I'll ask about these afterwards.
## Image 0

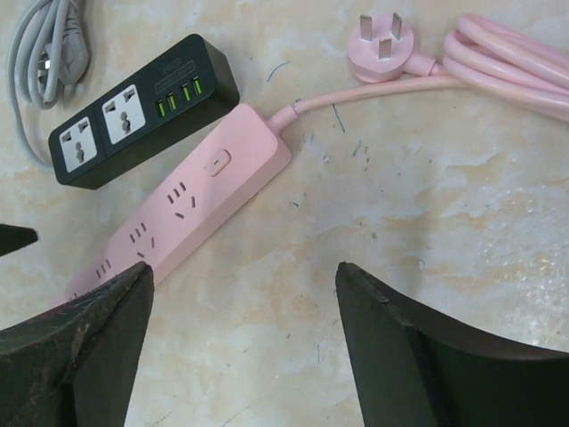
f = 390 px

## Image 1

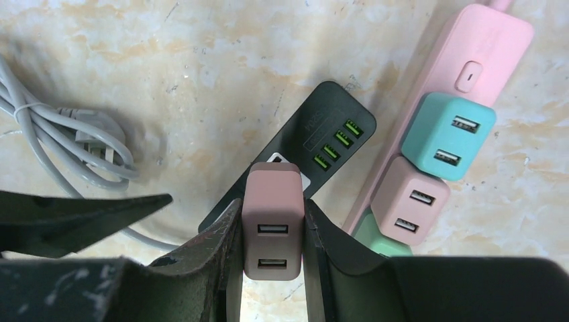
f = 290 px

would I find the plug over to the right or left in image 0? Right.
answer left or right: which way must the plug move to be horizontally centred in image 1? Left.
